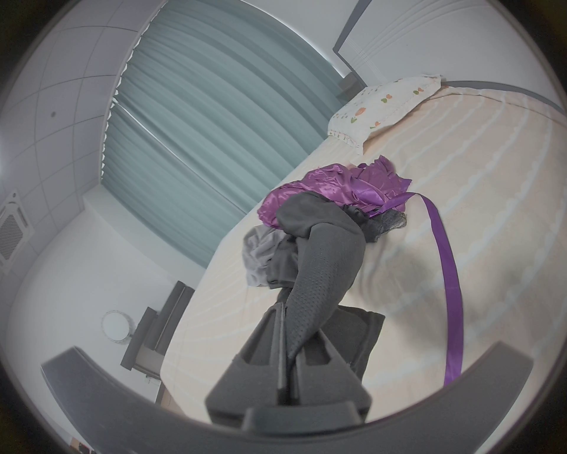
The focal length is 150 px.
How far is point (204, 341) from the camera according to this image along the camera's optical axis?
468mm

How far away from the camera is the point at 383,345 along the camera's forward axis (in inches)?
5.29

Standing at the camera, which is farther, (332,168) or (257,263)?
(257,263)

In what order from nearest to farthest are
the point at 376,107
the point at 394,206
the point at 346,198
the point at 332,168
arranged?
the point at 394,206, the point at 346,198, the point at 332,168, the point at 376,107

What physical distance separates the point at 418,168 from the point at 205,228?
2.326 metres

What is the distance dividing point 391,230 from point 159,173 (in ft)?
7.686

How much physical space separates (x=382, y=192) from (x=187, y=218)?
2.356 meters

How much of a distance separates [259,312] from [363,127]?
26.31 inches

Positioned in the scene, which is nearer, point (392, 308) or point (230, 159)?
point (392, 308)

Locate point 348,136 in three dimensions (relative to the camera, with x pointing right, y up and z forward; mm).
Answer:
(280, 386, 564)

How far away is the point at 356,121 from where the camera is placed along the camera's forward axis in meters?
0.463

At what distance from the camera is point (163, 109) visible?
3.667 feet

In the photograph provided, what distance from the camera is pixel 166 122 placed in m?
1.212

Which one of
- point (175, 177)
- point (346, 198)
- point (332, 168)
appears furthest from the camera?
point (175, 177)

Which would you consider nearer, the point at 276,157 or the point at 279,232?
the point at 279,232

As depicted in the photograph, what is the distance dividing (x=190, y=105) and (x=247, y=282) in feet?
5.657

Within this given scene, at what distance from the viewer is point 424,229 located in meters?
0.177

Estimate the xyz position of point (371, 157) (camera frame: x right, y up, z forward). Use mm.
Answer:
(269, 213, 400)

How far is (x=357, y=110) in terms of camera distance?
0.476 meters

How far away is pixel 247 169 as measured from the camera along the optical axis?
5.030 feet

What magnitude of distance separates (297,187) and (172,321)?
8.982 feet

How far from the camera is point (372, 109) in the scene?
41.3 centimetres

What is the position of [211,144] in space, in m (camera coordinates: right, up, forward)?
(-0.737, 0.854, 1.378)
